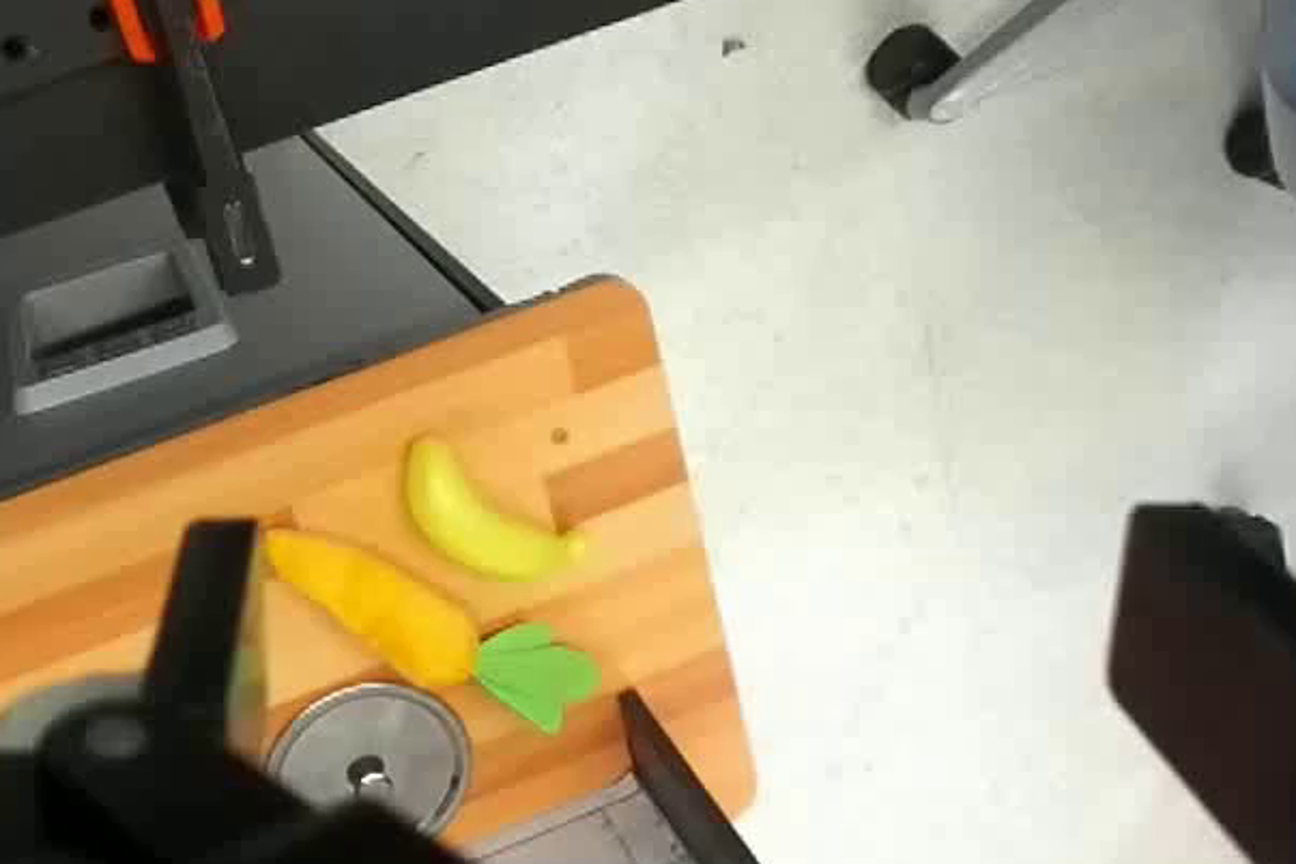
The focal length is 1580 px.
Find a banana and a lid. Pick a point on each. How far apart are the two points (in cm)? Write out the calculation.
Banana: pixel (501, 546), depth ≈ 68.1 cm
Lid: pixel (377, 740), depth ≈ 70.4 cm
Difference across the image ≈ 10.4 cm
Depth difference = 70.4 − 68.1 = 2.3 cm
Distance = √(difference across the image² + depth difference²) = √(10.4² + 2.3²) = 10.7 cm
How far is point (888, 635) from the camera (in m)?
1.500
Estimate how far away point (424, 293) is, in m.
0.755
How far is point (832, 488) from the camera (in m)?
1.428
